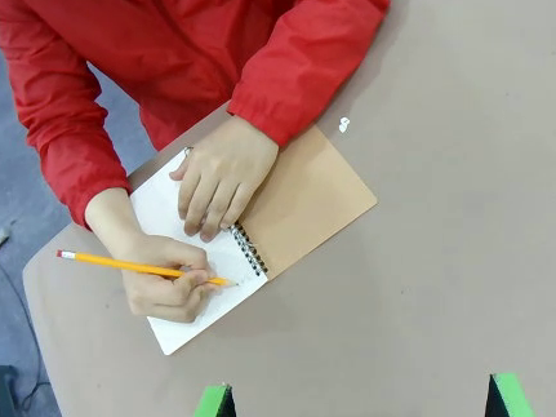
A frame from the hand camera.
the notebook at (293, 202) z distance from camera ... 497 mm
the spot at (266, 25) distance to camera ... 629 mm
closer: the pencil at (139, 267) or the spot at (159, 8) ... the pencil at (139, 267)
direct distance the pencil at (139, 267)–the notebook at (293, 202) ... 173 mm
